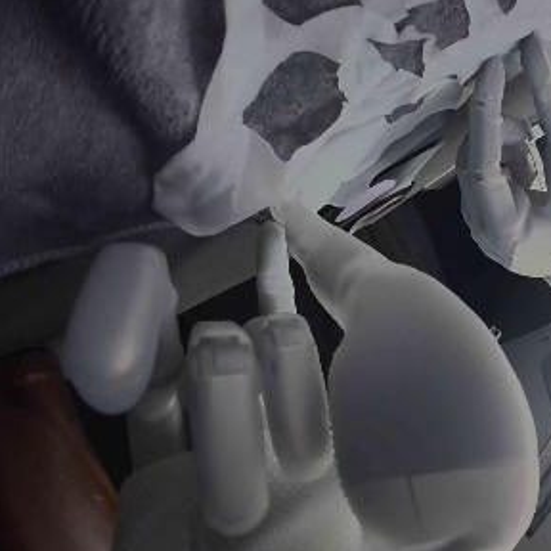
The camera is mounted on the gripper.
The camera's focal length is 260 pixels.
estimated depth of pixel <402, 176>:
292 mm
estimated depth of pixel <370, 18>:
62 mm
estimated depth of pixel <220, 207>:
112 mm
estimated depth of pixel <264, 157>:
106 mm
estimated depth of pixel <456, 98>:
141 mm
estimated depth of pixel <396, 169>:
247 mm
